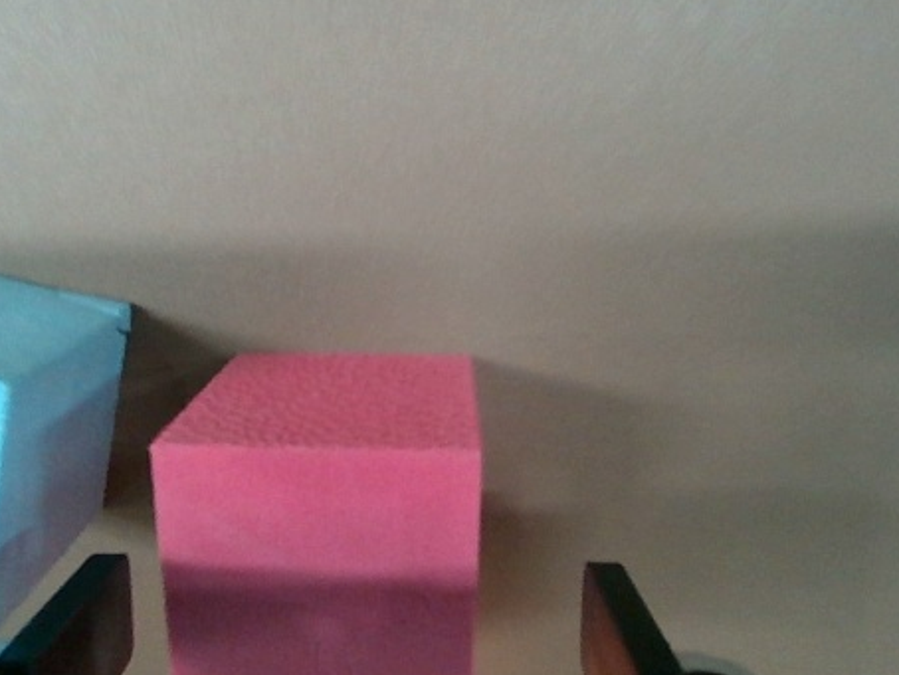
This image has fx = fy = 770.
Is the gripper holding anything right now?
No, it doesn't appear to be holding anything.
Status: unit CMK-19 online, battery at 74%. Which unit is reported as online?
CMK-19
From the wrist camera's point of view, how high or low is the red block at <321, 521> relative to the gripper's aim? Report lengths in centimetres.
Up by 2.8 centimetres
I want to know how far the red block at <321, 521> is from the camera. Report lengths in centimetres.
About 13.4 centimetres
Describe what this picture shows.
A pink block sits between two dark gripper fingers on a plain beige-grey surface, with part of a light blue object at the left edge.
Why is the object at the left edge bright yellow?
It isn't yellow; it's light blue.
